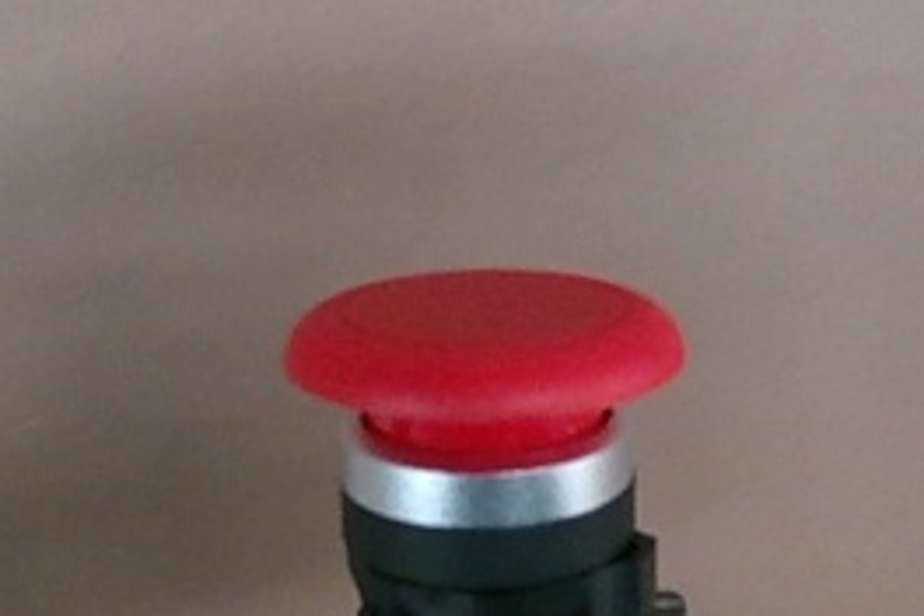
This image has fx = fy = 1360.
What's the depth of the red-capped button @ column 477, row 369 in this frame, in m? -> Roughly 0.125 metres.
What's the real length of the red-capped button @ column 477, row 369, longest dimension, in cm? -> Roughly 3.8 centimetres.
